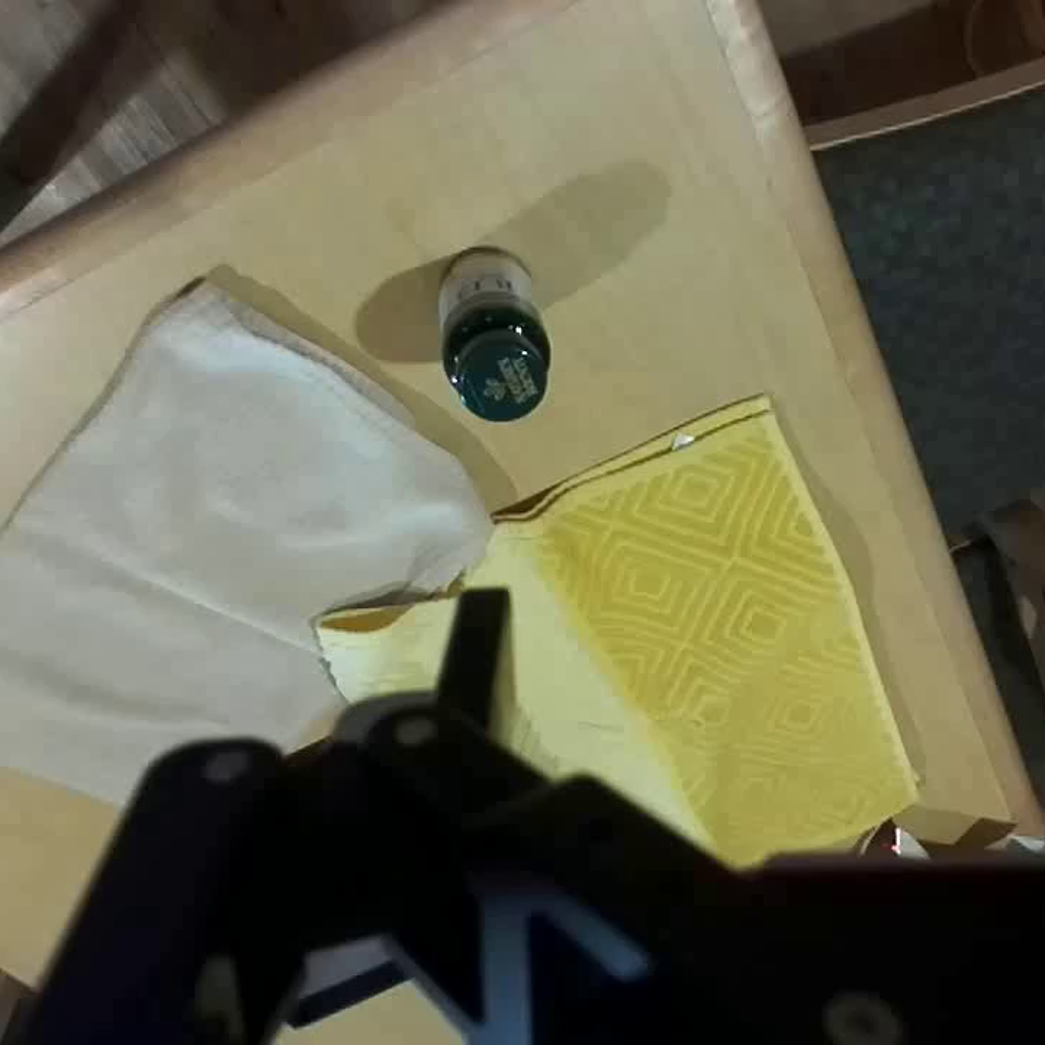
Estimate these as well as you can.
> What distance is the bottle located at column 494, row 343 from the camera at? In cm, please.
Around 45.9 centimeters.
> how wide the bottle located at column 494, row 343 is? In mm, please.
It measures about 46 millimeters.
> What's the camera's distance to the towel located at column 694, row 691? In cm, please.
71.4 centimeters, roughly.
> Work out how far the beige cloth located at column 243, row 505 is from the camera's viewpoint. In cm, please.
59.3 centimeters, roughly.
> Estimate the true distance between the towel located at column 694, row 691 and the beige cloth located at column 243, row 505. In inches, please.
That's roughly 12.3 inches.
